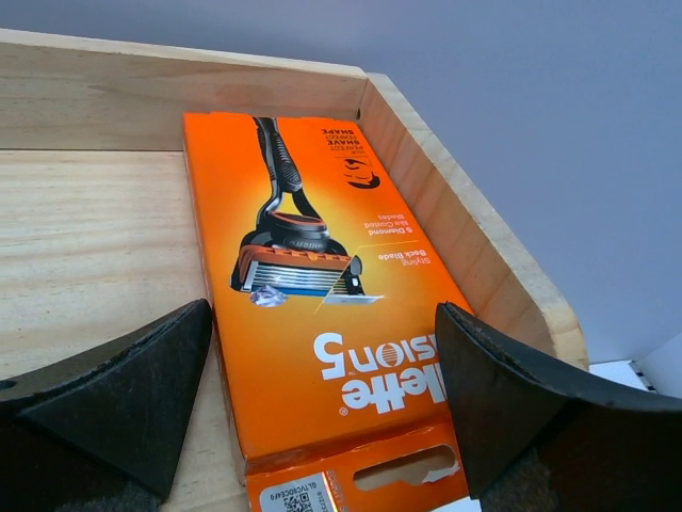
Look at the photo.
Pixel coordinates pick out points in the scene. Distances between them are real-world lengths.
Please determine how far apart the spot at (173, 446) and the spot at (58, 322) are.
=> 7.2 centimetres.
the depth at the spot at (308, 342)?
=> 14.0 centimetres.
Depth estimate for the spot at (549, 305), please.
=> 14.4 centimetres.
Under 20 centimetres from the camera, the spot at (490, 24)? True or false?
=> False.
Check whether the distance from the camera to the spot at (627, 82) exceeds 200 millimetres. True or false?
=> True.
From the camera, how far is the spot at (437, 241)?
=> 19.1 centimetres.
